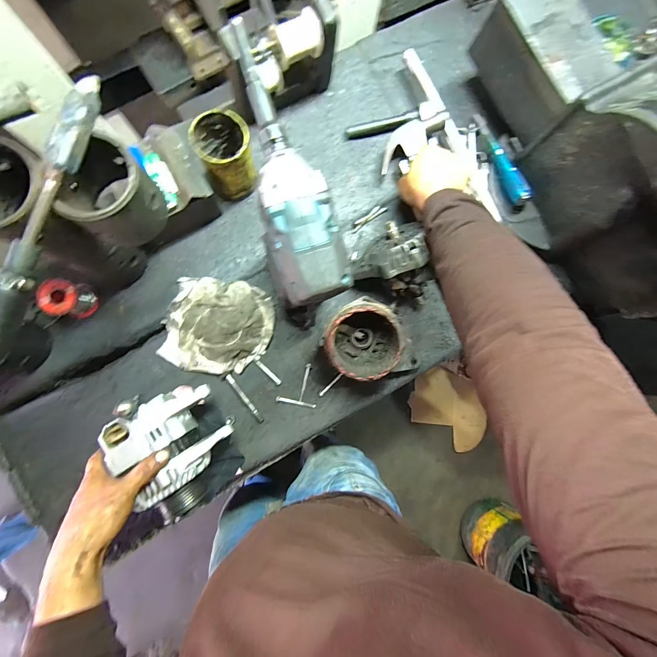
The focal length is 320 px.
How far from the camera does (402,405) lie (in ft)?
4.28

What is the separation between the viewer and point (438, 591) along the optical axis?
229 millimetres

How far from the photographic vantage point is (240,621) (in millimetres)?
266

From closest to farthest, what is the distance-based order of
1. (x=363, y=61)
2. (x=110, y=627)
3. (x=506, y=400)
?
1. (x=506, y=400)
2. (x=110, y=627)
3. (x=363, y=61)

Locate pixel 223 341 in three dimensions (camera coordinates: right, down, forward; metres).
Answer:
(-0.170, 0.022, 0.518)

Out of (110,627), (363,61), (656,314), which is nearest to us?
(110,627)

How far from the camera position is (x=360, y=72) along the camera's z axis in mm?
556

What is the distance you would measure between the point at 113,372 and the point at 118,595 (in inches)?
38.38

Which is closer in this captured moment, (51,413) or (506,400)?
(506,400)

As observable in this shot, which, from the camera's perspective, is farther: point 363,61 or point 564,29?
point 363,61

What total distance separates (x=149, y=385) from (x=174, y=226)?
26.2 cm

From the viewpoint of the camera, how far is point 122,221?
1.102 ft

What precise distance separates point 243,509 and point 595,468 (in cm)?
74.1

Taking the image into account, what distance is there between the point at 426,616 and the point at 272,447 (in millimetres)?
354

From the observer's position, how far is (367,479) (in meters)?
0.57

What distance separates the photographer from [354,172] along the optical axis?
555 mm

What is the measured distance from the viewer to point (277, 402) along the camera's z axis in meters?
0.54

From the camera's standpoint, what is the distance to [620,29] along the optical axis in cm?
49.9

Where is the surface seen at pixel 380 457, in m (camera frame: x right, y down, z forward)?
(0.206, 0.515, 1.277)

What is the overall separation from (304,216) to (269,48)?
0.35 meters

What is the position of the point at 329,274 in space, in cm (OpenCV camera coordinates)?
(0.1, -4.4, 26.3)

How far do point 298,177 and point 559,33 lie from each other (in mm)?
454
